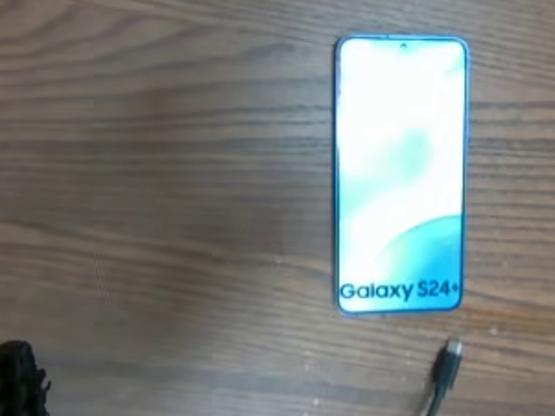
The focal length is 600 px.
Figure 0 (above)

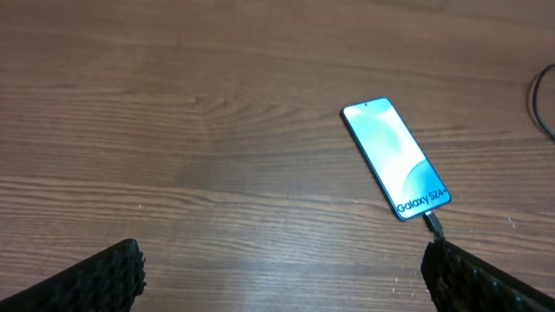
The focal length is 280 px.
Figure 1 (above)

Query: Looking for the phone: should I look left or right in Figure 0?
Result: Right.
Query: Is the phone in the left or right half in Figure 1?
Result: Right.
